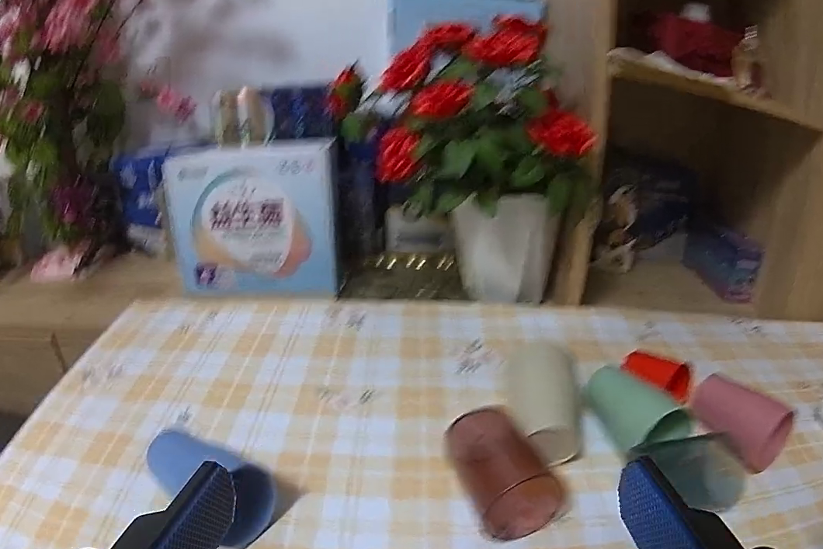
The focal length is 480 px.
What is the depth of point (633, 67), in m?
0.501
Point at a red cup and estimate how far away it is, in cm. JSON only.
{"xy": [656, 371], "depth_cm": 45.6}
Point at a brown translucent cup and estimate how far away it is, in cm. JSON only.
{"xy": [505, 476], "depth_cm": 32.1}
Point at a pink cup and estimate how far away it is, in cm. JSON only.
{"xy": [742, 419], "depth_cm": 38.7}
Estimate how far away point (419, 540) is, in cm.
34.3
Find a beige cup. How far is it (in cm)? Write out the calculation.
Position in the image: (546, 398)
Opposite edges: (502, 403), (581, 403)
Size in the image = 581 - 502 = 79 px
True size ~ 7.4 cm
Depth = focal length * true size / size in the image = 480 * 7.4 / 79 = 45.0 cm
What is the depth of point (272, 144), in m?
0.694
